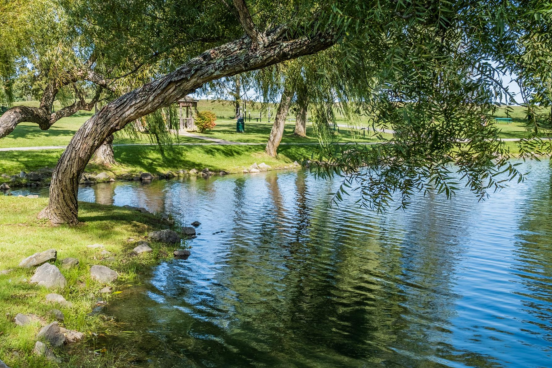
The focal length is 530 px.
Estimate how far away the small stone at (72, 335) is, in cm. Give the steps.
Edge pixels: (60, 329), (85, 335)
Actual span ≈ 36.0 cm
Span in pixels = √((85 − 60)² + (335 − 329)²) = 26 px
Distance = focal length × actual span ÷ span in pixels = 530 × 36.0 ÷ 26 = 733.8 cm
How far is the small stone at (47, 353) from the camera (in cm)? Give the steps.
Edge pixels: (34, 346), (62, 360)
Actual span ≈ 38.4 cm
Span in pixels = √((62 − 34)² + (360 − 346)²) = 31 px
Distance = focal length × actual span ÷ span in pixels = 530 × 38.4 ÷ 31 = 656.5 cm
